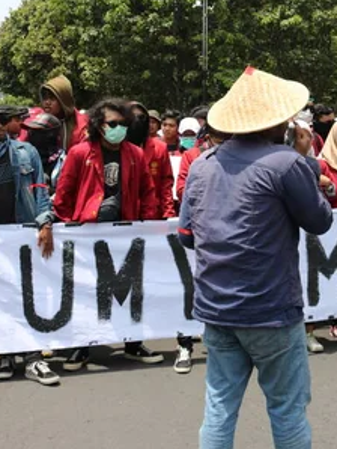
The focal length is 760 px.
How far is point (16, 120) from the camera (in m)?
5.311
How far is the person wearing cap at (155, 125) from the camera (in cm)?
812.5
